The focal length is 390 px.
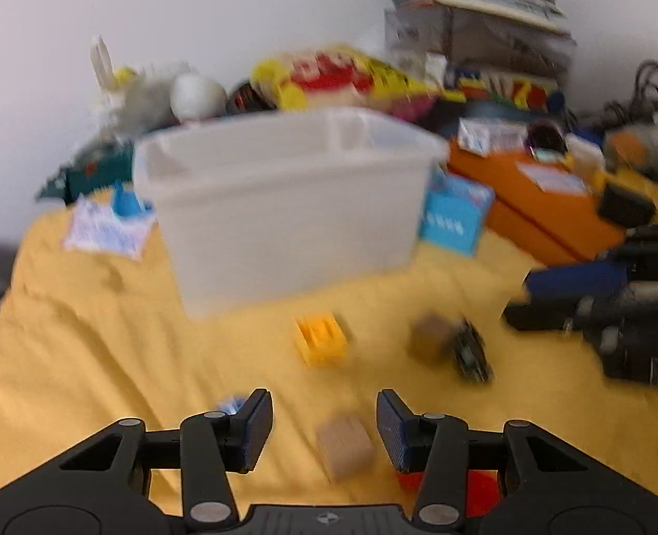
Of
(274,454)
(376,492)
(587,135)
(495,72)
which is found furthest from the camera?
(495,72)

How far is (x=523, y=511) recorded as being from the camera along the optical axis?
0.171ft

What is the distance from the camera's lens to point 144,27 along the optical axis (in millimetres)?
555

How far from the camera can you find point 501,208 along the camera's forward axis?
19.27 inches

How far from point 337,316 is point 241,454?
25.4 centimetres

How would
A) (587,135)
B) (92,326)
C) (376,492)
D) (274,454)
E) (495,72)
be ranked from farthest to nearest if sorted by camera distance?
(495,72) > (587,135) > (92,326) > (274,454) > (376,492)

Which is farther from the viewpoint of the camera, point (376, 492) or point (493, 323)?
point (493, 323)

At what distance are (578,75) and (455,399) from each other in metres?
0.665

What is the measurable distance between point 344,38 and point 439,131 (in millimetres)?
306

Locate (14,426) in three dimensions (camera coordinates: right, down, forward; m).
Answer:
(-0.251, 0.117, 0.211)

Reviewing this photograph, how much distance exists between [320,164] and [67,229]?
0.354 m

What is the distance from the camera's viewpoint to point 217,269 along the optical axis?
12.40 inches

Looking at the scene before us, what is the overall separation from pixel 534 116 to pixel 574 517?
0.687m

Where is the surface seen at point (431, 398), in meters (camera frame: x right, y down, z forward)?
(0.077, 0.096, 0.269)

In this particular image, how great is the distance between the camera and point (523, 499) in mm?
56

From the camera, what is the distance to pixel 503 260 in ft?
1.398

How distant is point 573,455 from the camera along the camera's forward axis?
6.9cm

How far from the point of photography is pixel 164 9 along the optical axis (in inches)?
21.61

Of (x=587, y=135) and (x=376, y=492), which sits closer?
(x=376, y=492)

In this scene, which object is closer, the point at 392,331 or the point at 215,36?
the point at 392,331

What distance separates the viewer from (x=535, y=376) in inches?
11.06

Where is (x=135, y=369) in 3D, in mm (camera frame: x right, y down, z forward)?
(-156, 78, 276)

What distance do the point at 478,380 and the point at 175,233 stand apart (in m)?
0.259
